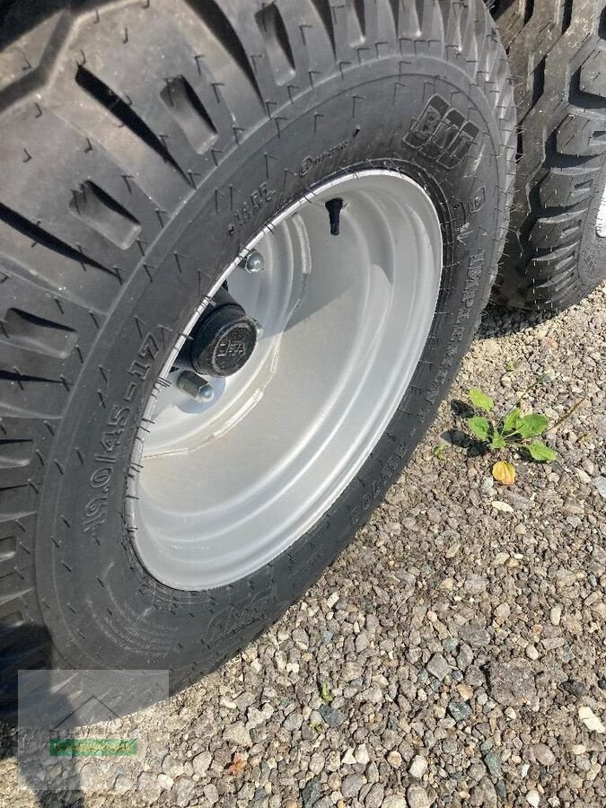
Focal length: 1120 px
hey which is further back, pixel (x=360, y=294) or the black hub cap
Pixel (x=360, y=294)
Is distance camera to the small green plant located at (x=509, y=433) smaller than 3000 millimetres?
Yes
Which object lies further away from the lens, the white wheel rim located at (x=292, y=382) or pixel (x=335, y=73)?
The white wheel rim located at (x=292, y=382)
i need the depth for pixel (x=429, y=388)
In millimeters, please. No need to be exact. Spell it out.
One thousand two hundred thirty-four millimetres
